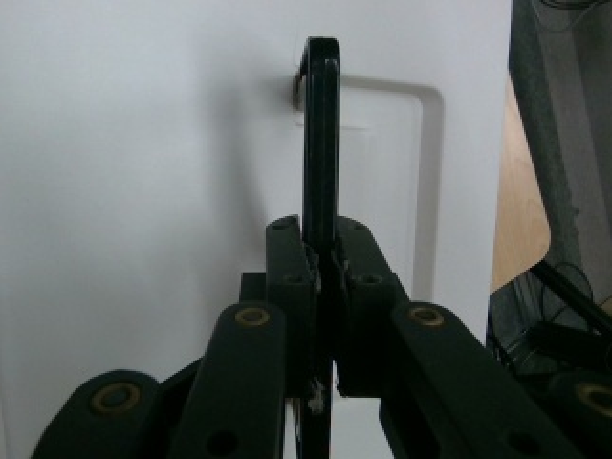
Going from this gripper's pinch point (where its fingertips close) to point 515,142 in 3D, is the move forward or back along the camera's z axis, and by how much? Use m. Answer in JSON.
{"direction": "forward", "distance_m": 0.281}

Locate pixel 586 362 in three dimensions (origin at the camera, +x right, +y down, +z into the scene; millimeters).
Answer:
(780, 372, 1203)

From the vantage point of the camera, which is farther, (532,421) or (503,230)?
(503,230)

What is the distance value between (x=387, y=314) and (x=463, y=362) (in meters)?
0.018

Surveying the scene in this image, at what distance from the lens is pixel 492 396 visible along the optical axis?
56 mm

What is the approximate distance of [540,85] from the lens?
4.215 feet

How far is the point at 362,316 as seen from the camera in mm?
79

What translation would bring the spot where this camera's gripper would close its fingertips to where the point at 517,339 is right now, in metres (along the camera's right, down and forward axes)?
(0.649, 0.332, 1.208)

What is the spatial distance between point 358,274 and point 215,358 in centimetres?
3.3

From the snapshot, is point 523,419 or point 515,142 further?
point 515,142

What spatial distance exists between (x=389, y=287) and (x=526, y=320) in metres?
1.450

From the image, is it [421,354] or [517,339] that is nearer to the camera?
[421,354]

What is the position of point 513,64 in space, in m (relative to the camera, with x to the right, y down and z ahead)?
(0.596, -0.477, 1.232)

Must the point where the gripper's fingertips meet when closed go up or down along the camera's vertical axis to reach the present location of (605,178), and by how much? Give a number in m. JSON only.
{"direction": "up", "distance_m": 0.179}

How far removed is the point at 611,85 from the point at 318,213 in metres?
1.737

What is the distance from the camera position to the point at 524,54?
4.103 ft

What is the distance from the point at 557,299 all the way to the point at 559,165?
16.99 inches

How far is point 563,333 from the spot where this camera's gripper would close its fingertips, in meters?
1.415

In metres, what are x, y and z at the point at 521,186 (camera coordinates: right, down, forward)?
(0.200, -0.040, 0.399)

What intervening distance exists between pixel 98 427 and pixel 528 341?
1.514 metres

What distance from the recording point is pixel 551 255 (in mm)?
1359

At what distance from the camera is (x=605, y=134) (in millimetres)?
1435

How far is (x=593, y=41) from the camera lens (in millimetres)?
1382

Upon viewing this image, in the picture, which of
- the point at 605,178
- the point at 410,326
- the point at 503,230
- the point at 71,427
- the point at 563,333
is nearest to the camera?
the point at 71,427

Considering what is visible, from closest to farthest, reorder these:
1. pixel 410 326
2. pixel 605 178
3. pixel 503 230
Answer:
pixel 410 326 → pixel 503 230 → pixel 605 178

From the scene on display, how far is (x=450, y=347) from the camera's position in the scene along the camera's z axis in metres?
0.066

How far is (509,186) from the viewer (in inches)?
15.46
